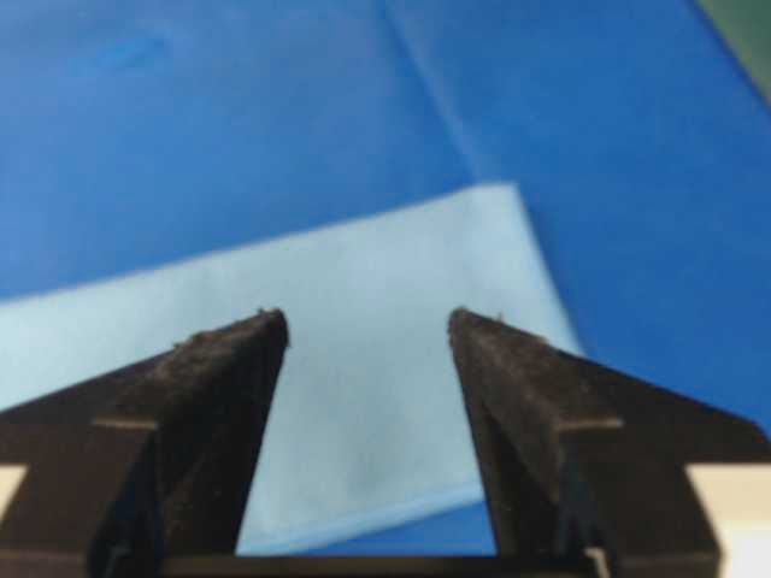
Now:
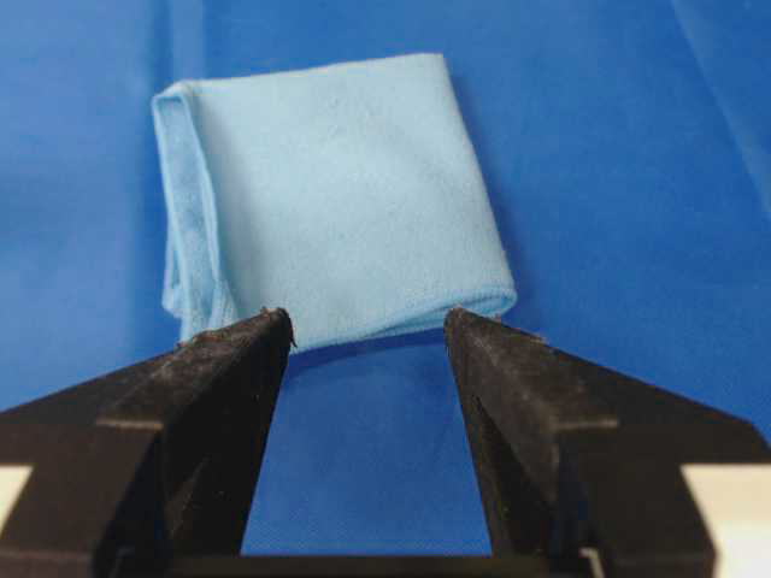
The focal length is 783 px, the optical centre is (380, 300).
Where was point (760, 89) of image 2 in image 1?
[568, 233]
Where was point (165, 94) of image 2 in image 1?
out of view
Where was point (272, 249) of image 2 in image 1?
hidden
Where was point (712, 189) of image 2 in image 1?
hidden
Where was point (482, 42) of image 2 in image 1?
[278, 217]
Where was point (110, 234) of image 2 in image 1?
out of view
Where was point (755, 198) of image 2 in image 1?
hidden
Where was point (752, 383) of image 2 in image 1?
out of view
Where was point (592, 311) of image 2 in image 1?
[415, 531]
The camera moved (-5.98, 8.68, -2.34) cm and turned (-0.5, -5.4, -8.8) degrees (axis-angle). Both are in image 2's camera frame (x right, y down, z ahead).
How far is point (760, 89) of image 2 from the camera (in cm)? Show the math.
Match in image 1: (568, 233)
Lens distortion: small
With the camera's turn undone = (568, 233) rotated by (0.5, 5.4, 8.8) degrees = (657, 260)
Disparity in y = 260 − 89 = 171 px
Pixels from centre = 260 − 300 = -40 px
Depth = (focal length × move down − pixels from centre × move ahead) ÷ disparity = (783 × 8.68 − (-40) × (-2.34)) ÷ 171 = (6796.44 − 93.6) ÷ 171 = 6702.84 ÷ 171 = 39.2 cm
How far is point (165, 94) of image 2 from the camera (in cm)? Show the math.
Match in image 1: out of view, so can't triangulate
Depth by eye ≈ 37.3 cm
